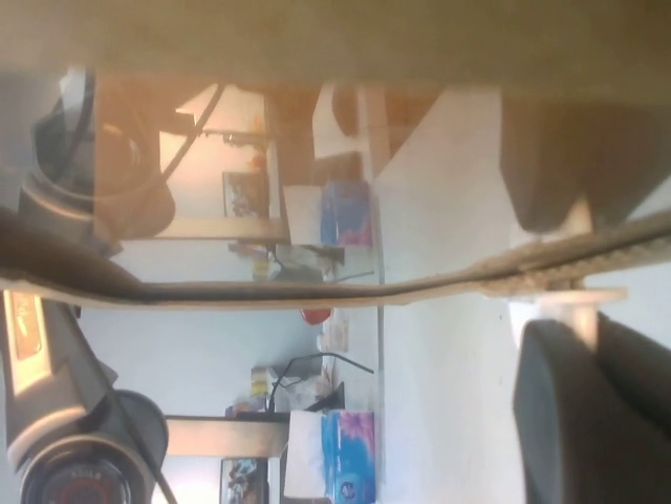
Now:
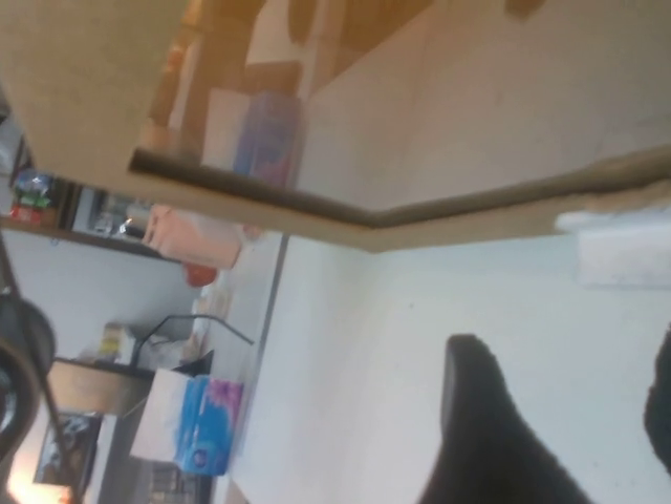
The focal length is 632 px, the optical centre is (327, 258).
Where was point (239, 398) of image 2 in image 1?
[372, 426]
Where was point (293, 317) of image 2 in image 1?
[401, 341]
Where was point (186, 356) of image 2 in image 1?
[320, 391]
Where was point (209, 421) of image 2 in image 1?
[348, 454]
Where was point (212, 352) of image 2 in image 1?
[342, 383]
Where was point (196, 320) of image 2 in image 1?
[323, 357]
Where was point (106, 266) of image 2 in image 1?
[239, 315]
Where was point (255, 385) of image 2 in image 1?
[383, 412]
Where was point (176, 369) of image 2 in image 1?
[310, 407]
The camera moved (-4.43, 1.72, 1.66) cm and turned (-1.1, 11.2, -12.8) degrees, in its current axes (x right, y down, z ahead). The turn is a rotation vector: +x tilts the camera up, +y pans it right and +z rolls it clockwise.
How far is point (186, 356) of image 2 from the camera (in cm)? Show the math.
Same point in image 1: (320, 391)
Lens distortion: small
Without the rotation = (320, 391) rotated by (1.1, -11.2, 12.8) degrees = (167, 363)
Disparity in x = 167 - 186 = -19 px
Pixels from centre = 167 - 327 = -160 px
Depth = (focal length * move right - pixels from centre * move ahead) / disparity = (632 * (-4.43) - (-160) * 1.66) / (-19) = (-2799.76 - (-265.6)) / (-19) = -2534.16 / (-19) = 133.4 cm
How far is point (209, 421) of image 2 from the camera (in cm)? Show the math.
Same point in image 1: (348, 454)
Lens distortion: small
Without the rotation = (348, 454) rotated by (1.1, -11.2, 12.8) degrees = (181, 430)
Disparity in x = 181 - 209 = -28 px
Pixels from centre = 181 - 327 = -146 px
Depth = (focal length * move right - pixels from centre * move ahead) / disparity = (632 * (-4.43) - (-146) * 1.66) / (-28) = (-2799.76 - (-242.36)) / (-28) = -2557.4 / (-28) = 91.3 cm
